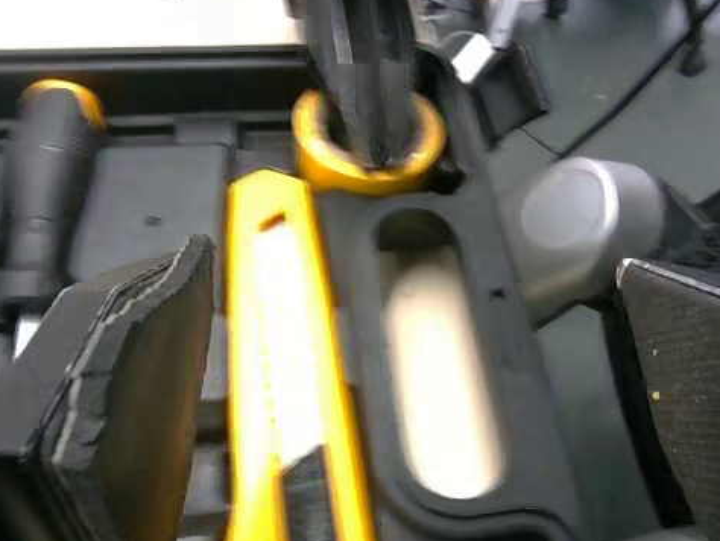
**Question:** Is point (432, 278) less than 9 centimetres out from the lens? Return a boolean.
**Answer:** False

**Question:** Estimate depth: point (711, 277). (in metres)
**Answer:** Approximately 0.081 metres

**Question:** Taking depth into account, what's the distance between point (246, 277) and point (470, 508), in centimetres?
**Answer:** Approximately 9.3 centimetres

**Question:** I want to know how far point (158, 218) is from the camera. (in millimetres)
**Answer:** Approximately 194 millimetres

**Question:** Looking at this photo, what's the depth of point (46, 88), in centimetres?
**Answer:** Approximately 21.1 centimetres

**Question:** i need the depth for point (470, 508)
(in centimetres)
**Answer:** Approximately 14.6 centimetres

